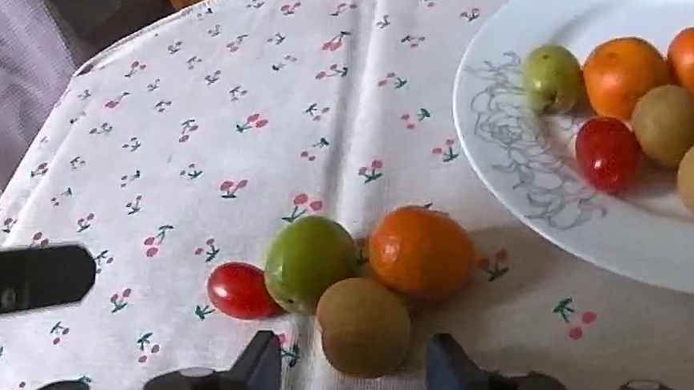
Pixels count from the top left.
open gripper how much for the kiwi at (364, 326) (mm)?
Around 26mm.
